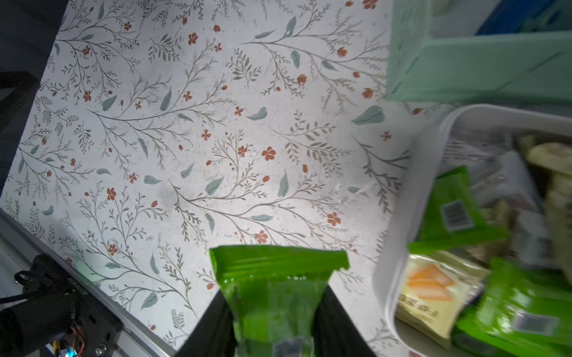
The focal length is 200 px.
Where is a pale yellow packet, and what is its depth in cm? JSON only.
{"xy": [444, 279], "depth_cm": 15.5}
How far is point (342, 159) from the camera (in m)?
0.229
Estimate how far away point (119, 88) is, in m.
0.320
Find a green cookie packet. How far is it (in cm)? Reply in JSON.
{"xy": [453, 227], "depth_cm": 14.1}
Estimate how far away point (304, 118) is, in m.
0.243
